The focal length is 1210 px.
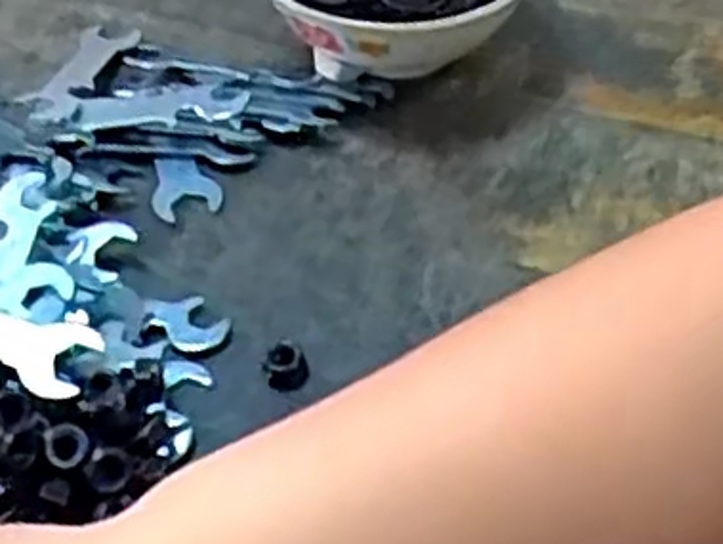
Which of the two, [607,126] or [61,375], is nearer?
[61,375]

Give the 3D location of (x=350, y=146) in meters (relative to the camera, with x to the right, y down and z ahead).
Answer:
(-0.005, -0.058, 0.557)

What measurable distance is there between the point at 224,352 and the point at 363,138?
13.2 cm

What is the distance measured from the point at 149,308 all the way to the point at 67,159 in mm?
83

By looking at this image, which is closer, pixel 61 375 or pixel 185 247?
pixel 61 375

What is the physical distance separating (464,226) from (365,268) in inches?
1.90

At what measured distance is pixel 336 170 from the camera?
55.0 centimetres

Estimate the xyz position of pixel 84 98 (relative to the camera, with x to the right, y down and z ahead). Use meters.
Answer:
(-0.127, -0.080, 0.556)

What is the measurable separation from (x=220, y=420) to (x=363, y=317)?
0.225 feet

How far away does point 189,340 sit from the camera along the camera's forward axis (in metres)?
0.481

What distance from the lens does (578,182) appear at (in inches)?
21.10

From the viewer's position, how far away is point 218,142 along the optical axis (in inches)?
21.75

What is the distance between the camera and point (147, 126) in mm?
546

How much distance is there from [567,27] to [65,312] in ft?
0.984

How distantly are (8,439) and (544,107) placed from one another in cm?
28.7

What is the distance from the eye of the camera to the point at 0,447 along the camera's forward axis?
1.358ft

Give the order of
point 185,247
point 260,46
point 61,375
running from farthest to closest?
point 260,46
point 185,247
point 61,375

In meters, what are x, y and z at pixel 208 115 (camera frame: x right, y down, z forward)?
(-0.069, -0.071, 0.544)

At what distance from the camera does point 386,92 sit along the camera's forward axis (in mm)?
579

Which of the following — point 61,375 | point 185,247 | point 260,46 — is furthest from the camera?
point 260,46

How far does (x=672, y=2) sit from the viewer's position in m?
0.631

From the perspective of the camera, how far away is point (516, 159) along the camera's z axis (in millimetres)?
547
